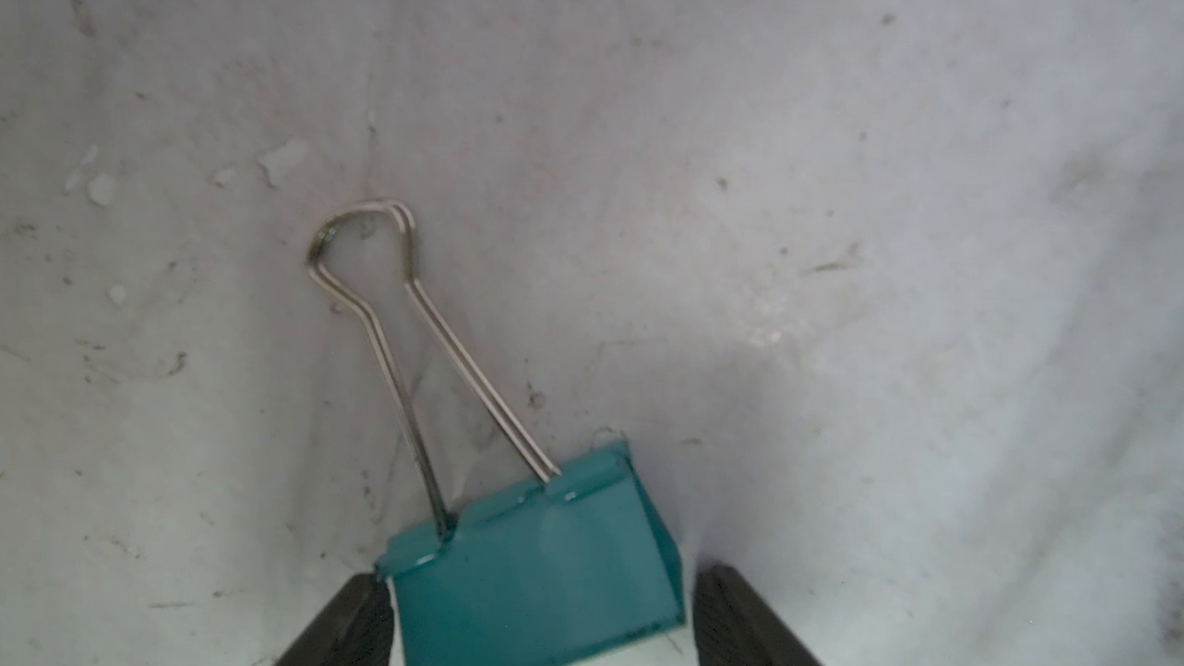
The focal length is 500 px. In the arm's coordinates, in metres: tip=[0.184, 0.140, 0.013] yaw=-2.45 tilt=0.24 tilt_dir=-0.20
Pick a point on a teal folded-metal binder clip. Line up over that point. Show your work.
Teal folded-metal binder clip: pixel (527, 618)
Spot straight below the gripper: (540, 598)
Gap right in the image ≈ 0.000 m
Gap up in the image ≈ 0.004 m
Image right, in the arm's axes = (cos(yaw), sin(yaw)) = (cos(-2.45), sin(-2.45)) = (-0.770, -0.638)
Image up, in the arm's axes = (-sin(yaw), cos(yaw)) = (0.638, -0.770)
Move = gap right × image right + gap up × image up = 0.000 × (-0.770, -0.638) + 0.004 × (0.638, -0.770) = (0.003, -0.003) m
New position = tip + move = (0.184, 0.140) + (0.003, -0.003) = (0.187, 0.137) m
Length of the move = √(0.003² + (-0.003)²) = 0.004 m
Lined up before moving (within 0.02 m)? 0.004 < 0.02, so yes
